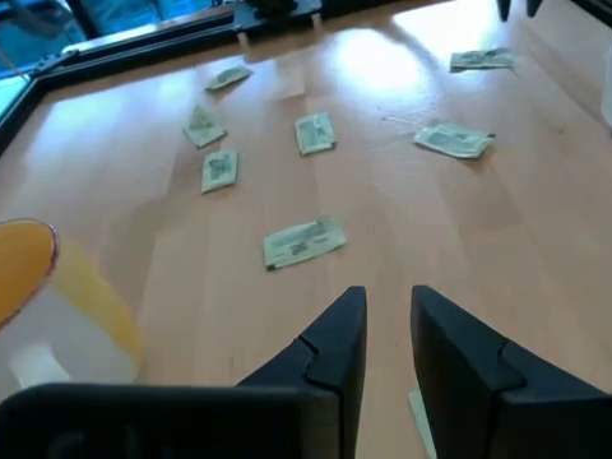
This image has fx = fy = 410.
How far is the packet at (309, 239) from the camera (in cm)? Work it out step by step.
True span: about 6.2 cm
Edge pixels: (263, 255), (342, 229)
Span in pixels = sqrt((342 - 263)^2 + (255 - 229)^2) = 83 px
Distance = focal length * true span / span in pixels = 410 * 6.2 / 83 = 30.6 cm
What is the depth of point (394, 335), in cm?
24.7
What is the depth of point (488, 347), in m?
0.070
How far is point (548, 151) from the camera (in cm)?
32.6
